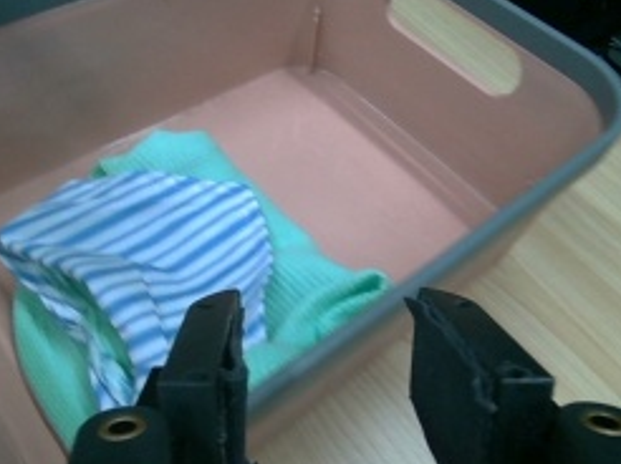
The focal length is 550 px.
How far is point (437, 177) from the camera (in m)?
0.295
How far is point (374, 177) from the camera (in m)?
0.294
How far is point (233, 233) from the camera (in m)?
0.235
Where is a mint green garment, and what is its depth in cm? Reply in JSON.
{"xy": [321, 291], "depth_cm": 21.7}
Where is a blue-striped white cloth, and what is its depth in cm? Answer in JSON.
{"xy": [142, 238], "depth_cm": 23.0}
